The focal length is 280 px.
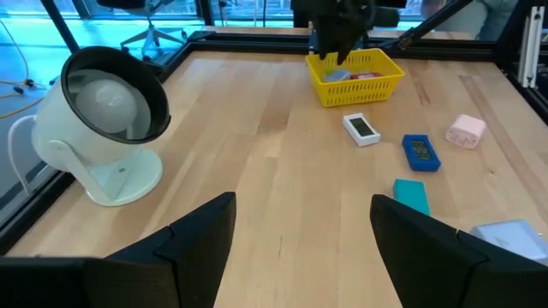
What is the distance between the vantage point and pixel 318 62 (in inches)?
21.53

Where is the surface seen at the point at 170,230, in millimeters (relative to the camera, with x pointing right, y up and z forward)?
(-28, -19, 72)

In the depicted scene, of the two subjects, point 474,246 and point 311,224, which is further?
point 311,224

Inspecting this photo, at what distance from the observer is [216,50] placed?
70.9 centimetres

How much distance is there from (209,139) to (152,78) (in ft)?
0.475

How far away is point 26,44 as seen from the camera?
310.1 cm

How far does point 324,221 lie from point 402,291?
256 mm

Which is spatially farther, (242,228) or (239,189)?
(239,189)

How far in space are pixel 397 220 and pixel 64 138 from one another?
1.052 ft

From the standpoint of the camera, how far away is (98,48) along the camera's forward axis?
0.927 feet

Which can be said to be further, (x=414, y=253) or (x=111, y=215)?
(x=111, y=215)

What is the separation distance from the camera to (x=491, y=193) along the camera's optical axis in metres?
0.355

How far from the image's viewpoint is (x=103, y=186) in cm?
36.0

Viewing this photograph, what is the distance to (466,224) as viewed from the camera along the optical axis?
325 millimetres

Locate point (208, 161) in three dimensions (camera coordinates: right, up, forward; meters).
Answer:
(-0.103, -0.007, 0.419)

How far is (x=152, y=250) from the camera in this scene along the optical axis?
2.42 inches

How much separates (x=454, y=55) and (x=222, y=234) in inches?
28.24

